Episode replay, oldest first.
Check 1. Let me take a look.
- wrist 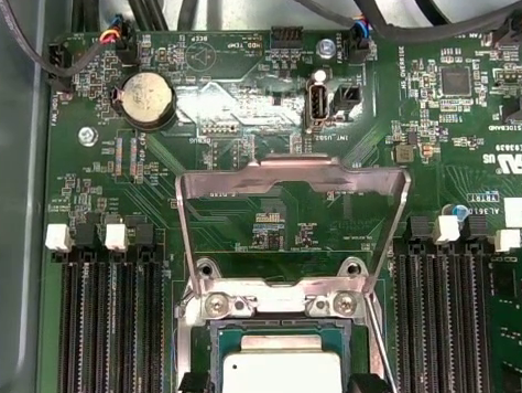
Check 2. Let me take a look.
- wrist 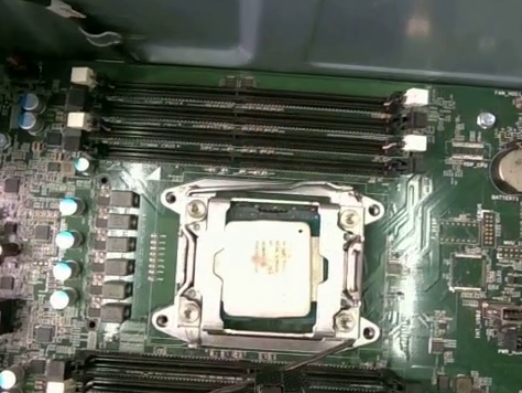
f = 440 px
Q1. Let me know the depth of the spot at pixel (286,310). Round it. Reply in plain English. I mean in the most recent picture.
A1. The spot at pixel (286,310) is at a depth of 19 cm.

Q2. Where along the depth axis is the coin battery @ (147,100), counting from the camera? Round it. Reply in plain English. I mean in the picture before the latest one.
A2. Measured from the camera, the coin battery @ (147,100) is 17 cm away.

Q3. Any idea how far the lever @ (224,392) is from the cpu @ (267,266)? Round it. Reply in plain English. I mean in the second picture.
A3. The distance separating the lever @ (224,392) and the cpu @ (267,266) is roughly 6 cm.

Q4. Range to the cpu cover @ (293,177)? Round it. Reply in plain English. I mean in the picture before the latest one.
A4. The z-distance from the camera to the cpu cover @ (293,177) is 17 cm.

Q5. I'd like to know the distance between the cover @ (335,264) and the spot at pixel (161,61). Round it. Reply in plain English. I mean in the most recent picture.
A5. The cover @ (335,264) and the spot at pixel (161,61) sit about 12 cm from each other.

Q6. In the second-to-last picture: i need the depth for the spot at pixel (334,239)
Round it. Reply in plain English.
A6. The range from the camera to the spot at pixel (334,239) is 17 cm.

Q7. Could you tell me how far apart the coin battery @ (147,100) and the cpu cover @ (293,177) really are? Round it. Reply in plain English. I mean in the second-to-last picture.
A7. As the crow flies, the coin battery @ (147,100) to the cpu cover @ (293,177) is 6 cm.

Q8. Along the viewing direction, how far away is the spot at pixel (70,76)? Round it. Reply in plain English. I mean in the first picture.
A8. The z-distance from the camera to the spot at pixel (70,76) is 16 cm.

